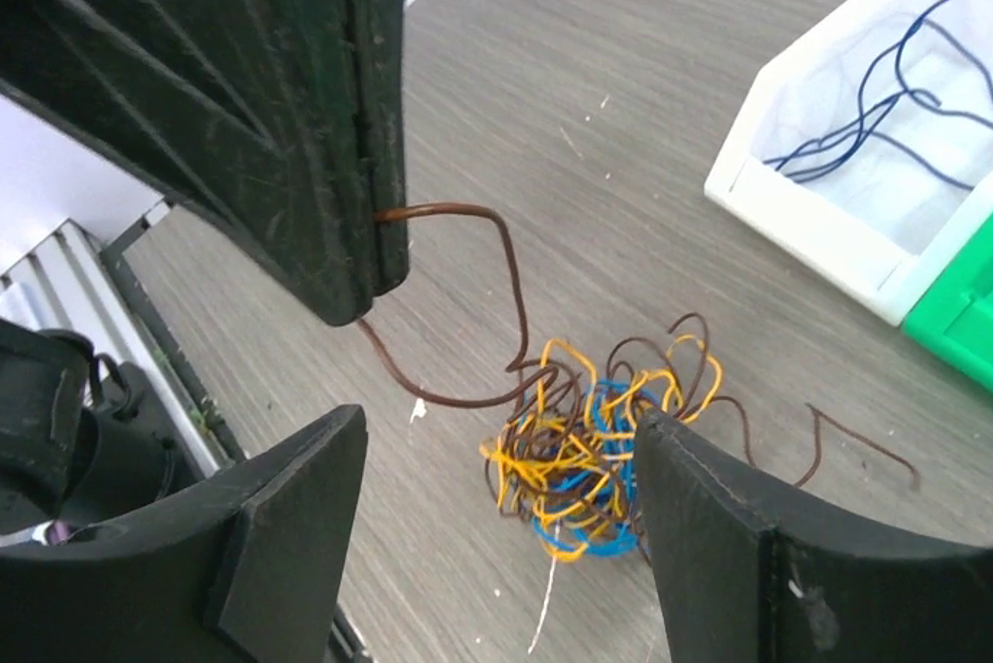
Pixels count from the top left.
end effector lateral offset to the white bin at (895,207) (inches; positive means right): +8
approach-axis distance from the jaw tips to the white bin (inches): 7
